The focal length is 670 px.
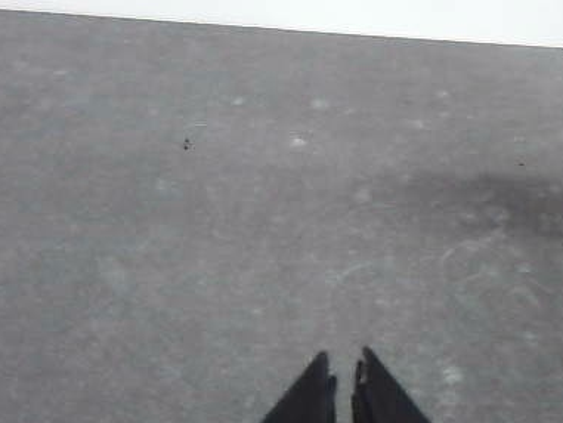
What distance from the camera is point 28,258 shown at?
0.356 meters

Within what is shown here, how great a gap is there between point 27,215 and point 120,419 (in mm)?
166

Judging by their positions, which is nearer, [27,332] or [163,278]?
[27,332]

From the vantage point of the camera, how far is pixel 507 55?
0.691 meters

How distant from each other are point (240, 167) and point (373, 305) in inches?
6.24

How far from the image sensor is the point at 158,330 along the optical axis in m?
0.312

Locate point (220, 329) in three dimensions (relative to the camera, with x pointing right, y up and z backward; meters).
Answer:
(-0.028, -0.054, -0.313)

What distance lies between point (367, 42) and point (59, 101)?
1.060ft

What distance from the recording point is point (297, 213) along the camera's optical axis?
40.2cm

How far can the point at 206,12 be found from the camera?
71.6 centimetres

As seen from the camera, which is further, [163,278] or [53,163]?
[53,163]

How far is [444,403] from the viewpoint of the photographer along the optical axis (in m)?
0.277

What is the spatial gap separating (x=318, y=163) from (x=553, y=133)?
0.671 feet

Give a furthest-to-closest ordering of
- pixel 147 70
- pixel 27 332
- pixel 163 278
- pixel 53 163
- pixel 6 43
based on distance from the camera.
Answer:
pixel 6 43, pixel 147 70, pixel 53 163, pixel 163 278, pixel 27 332

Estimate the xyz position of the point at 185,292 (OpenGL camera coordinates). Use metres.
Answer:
(-0.047, -0.040, -0.336)

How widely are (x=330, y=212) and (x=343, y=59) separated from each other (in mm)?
284

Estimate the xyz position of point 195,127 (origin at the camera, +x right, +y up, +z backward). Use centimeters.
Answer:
(-6.2, 6.1, -49.8)

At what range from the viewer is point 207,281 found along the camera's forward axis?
343 mm

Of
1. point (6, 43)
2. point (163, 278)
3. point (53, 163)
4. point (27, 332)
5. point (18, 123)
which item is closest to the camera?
point (27, 332)

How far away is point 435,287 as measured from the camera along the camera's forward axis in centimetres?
34.5

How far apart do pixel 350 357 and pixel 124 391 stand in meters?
0.096

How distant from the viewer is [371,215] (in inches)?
15.96

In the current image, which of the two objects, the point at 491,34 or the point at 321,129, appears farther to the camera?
the point at 491,34
